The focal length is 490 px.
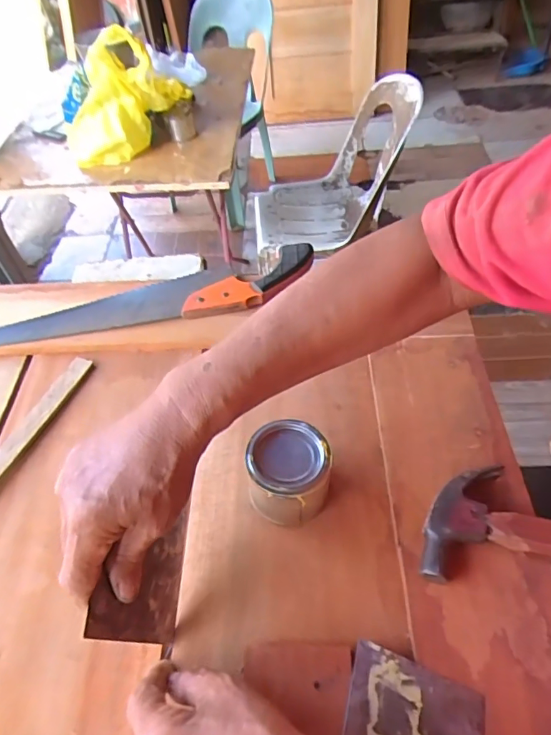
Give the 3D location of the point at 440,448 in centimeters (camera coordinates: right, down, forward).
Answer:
(15.6, 7.7, 46.7)

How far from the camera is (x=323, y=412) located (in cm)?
51.5

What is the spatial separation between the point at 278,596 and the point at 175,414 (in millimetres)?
187

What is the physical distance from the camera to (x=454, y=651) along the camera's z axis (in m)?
0.36

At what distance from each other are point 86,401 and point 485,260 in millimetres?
418

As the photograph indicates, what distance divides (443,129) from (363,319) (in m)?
2.42

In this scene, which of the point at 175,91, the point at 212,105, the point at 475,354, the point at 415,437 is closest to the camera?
the point at 415,437

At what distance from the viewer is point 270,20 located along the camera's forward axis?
1.85 meters

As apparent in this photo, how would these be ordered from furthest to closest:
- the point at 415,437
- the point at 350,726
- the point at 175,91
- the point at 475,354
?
1. the point at 175,91
2. the point at 475,354
3. the point at 415,437
4. the point at 350,726

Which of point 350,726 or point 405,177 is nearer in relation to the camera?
point 350,726

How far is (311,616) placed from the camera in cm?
39.1

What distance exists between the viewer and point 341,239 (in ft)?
4.93

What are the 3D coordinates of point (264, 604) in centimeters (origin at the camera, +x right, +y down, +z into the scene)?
(-0.9, 19.2, 39.8)

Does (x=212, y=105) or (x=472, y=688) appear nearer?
(x=472, y=688)

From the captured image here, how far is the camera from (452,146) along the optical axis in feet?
7.74

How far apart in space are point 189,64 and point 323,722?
143.8 cm

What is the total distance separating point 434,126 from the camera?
237.6cm

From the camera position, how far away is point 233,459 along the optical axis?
48.2 centimetres

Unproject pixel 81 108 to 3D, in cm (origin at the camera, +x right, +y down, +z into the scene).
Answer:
(-43.7, -58.3, 110.8)

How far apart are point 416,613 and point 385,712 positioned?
0.231ft

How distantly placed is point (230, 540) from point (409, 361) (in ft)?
0.86

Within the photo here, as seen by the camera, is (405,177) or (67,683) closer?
(67,683)

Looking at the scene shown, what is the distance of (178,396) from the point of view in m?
0.33
